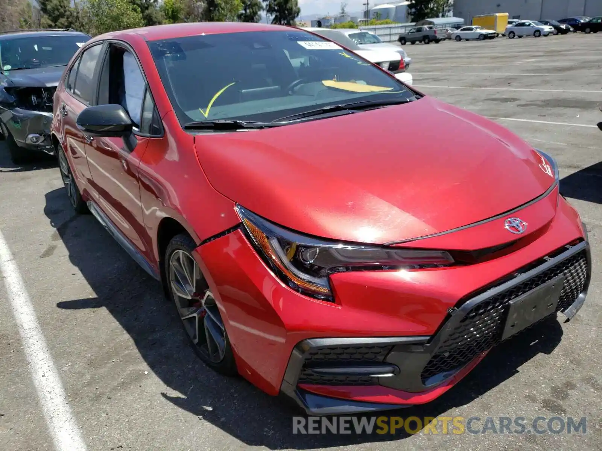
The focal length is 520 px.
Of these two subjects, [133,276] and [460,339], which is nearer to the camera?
[460,339]

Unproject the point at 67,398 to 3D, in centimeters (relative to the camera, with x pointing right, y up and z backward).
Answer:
(-116, -86, -257)

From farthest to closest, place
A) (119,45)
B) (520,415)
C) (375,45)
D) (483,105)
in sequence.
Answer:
(375,45) → (483,105) → (119,45) → (520,415)

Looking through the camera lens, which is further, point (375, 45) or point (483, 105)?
point (375, 45)

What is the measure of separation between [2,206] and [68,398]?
3.93 metres

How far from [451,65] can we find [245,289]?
2067 centimetres

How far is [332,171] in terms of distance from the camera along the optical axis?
2.23 m

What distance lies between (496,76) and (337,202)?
14.5 meters

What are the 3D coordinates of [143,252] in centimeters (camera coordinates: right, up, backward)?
(-95, -16, -314)

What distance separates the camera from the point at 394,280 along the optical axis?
6.20ft

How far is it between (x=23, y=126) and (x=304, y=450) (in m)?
6.10

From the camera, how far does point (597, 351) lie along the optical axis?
2605mm

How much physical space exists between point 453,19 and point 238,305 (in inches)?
2476

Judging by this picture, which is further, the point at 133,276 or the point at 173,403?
the point at 133,276

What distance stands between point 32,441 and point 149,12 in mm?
60519

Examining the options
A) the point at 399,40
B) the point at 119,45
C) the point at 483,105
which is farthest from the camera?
the point at 399,40

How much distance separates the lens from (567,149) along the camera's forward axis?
6414 mm

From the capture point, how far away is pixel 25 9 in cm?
5506

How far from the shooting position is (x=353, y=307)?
1.88 meters

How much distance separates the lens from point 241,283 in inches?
80.9

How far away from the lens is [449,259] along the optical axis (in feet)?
6.41

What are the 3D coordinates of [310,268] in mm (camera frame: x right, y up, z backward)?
(38, -161, -1949)

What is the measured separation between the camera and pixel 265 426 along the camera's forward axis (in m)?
2.29
